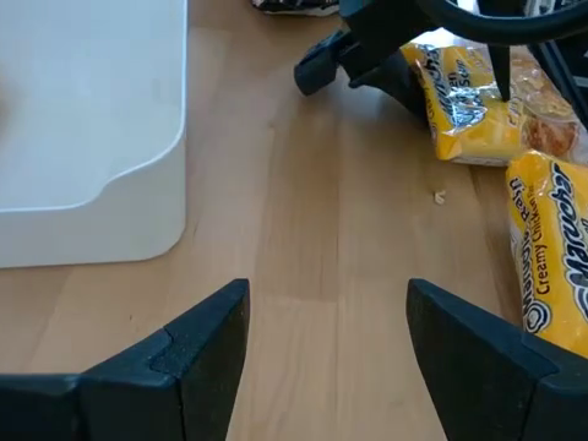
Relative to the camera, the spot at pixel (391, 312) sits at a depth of 21.4 cm.
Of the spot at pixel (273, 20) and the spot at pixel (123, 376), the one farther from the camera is the spot at pixel (273, 20).
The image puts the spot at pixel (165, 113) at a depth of 26.8 cm.
